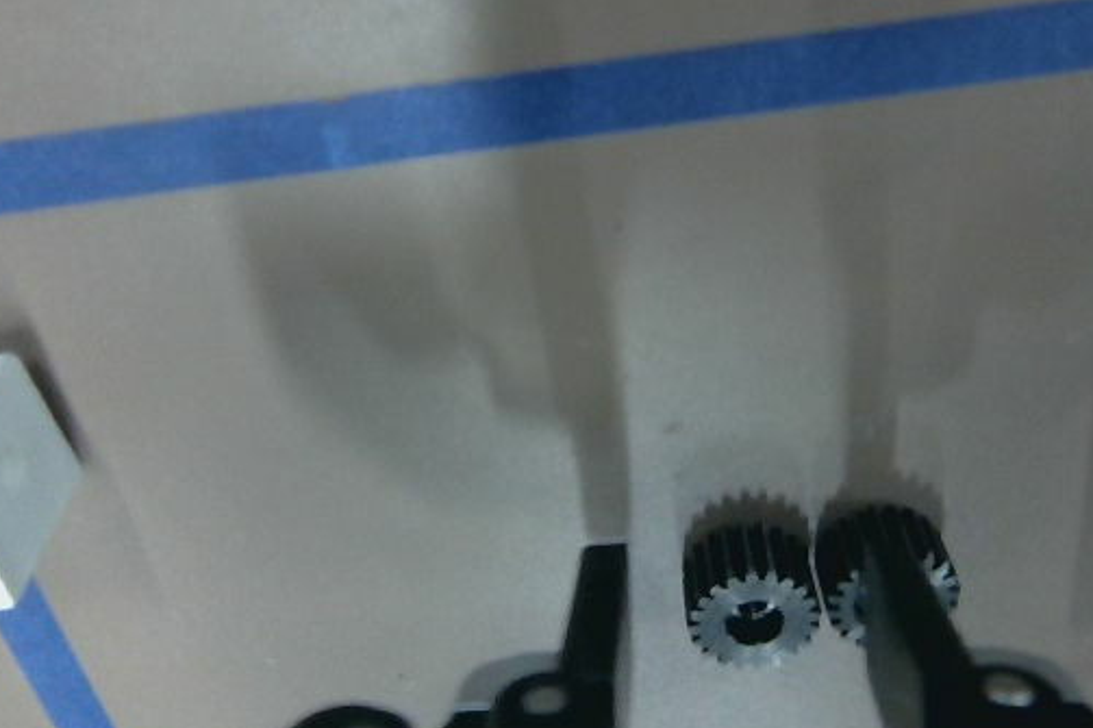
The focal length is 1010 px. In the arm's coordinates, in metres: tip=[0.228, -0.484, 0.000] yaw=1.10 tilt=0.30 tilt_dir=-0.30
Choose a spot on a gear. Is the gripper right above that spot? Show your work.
Gear: pixel (752, 596)
Where the gripper would land: (746, 604)
Offset right in the image: about 0.000 m
Offset up in the image: about 0.004 m
Image right, in the arm's axes = (cos(yaw), sin(yaw)) = (cos(1.10), sin(1.10)) = (0.454, 0.891)
Image up, in the arm's axes = (-sin(yaw), cos(yaw)) = (-0.891, 0.454)
Move = offset right * image right + offset up * image up = 0.000 * (0.454, 0.891) + 0.004 * (-0.891, 0.454) = (-0.004, 0.002) m
Target = tip + move = (0.228, -0.484) + (-0.004, 0.002) = (0.224, -0.482) m
Length of the move = sqrt((-0.004)^2 + 0.002^2) = 0.004 m
Lined up (within 0.02 m)? 0.004 < 0.02, so yes
